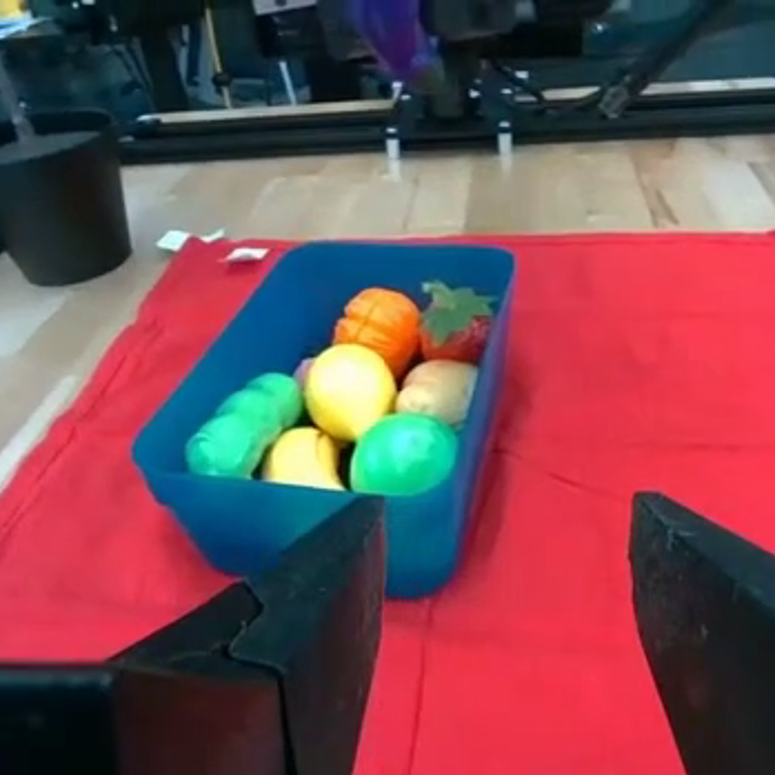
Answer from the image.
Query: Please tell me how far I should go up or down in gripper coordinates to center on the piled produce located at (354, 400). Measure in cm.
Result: down: 5.3 centimeters
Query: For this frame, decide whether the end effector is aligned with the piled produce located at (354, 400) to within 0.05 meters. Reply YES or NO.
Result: NO
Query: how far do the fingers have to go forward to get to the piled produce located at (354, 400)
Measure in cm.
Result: about 21.1 centimeters
